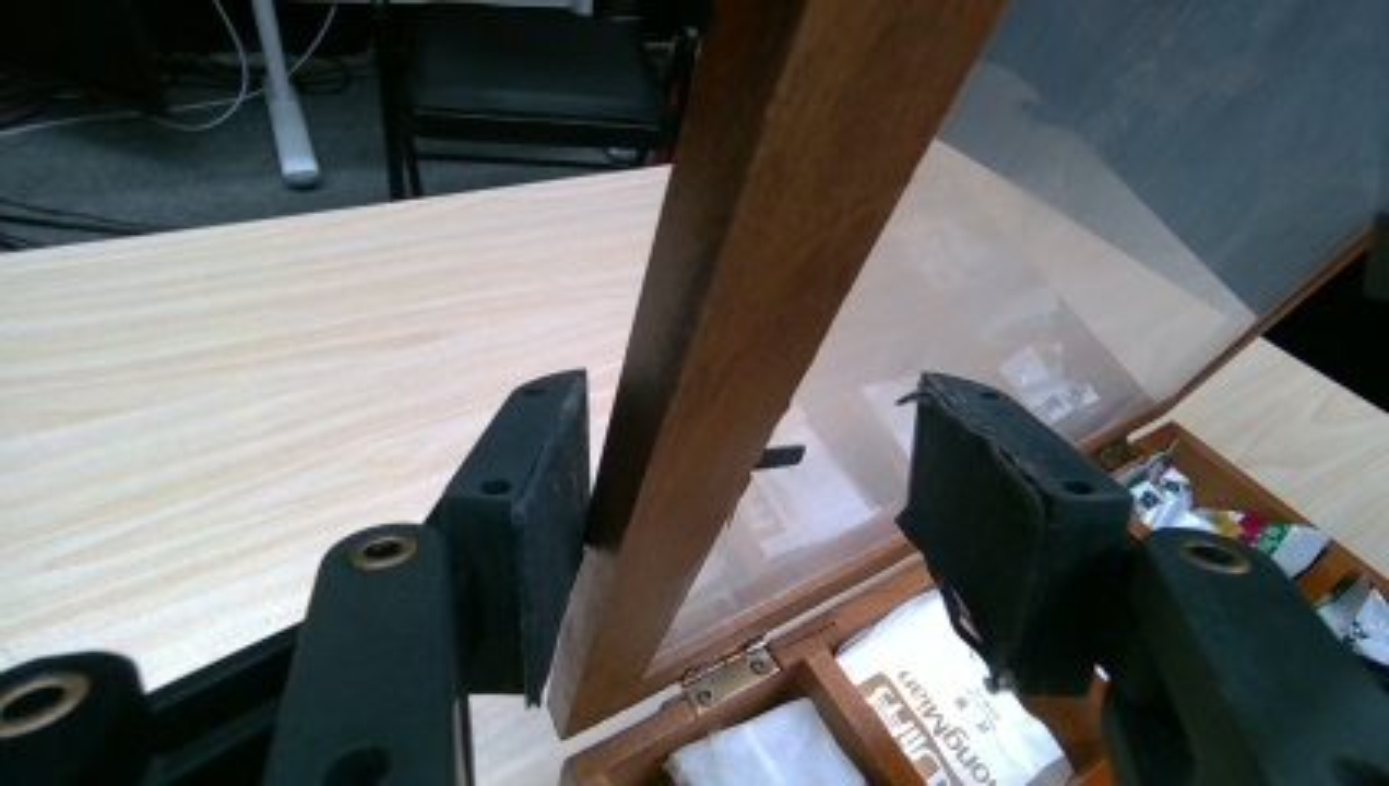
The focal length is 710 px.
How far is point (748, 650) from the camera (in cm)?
17.6
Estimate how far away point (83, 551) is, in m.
0.215
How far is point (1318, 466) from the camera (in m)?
0.358
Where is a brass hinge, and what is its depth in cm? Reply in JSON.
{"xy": [715, 679], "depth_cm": 17.0}
